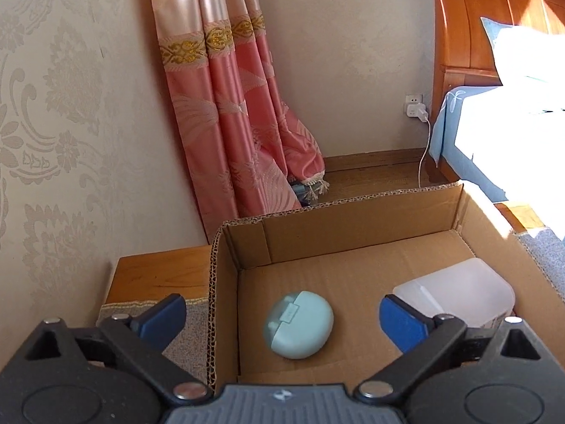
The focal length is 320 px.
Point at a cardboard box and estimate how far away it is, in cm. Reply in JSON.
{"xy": [354, 216], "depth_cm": 28.7}
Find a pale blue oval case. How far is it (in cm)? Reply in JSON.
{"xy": [299, 330], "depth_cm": 22.7}
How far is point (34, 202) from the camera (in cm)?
23.1
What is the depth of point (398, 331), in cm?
11.7
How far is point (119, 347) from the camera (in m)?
0.07
